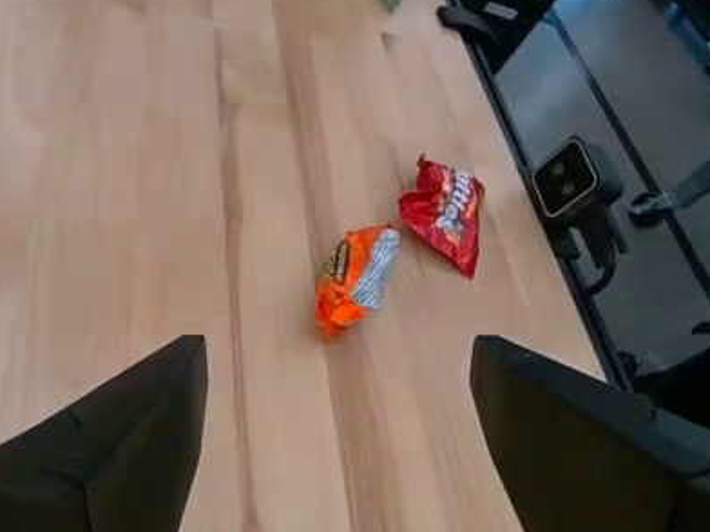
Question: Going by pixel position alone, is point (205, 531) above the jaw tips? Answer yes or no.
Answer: No.

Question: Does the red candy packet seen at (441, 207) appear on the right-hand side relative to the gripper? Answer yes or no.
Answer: Yes

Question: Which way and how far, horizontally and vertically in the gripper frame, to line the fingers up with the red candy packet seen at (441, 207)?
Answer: Move the gripper 8.1 cm right and 3.6 cm down.

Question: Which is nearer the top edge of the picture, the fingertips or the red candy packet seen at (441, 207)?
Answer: The red candy packet seen at (441, 207) is nearer the top of the picture than the fingertips.

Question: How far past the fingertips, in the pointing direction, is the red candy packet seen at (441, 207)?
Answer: 25.5 cm more.

